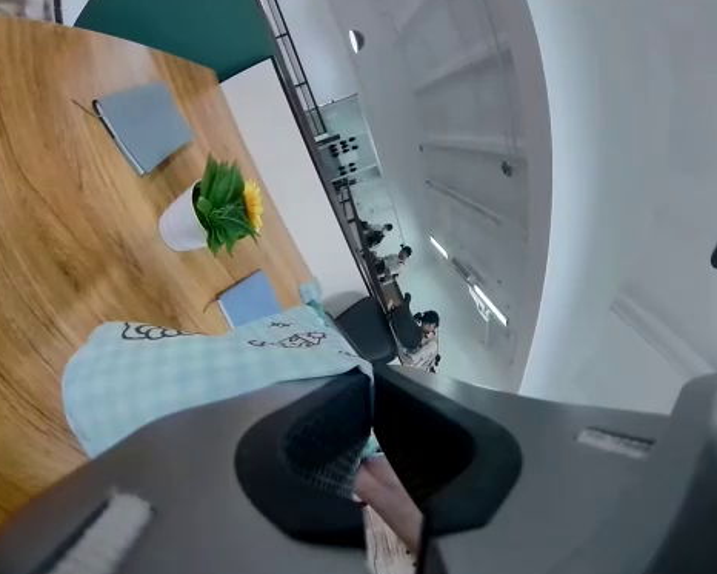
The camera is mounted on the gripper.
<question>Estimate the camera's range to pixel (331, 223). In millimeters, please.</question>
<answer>906</answer>
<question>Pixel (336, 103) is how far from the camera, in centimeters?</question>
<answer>456.7</answer>
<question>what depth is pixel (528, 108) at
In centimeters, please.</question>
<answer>84.9</answer>
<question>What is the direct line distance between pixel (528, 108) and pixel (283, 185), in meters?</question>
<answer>1.349</answer>
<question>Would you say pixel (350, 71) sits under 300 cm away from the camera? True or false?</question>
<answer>false</answer>
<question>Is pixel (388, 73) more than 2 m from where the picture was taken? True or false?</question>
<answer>true</answer>
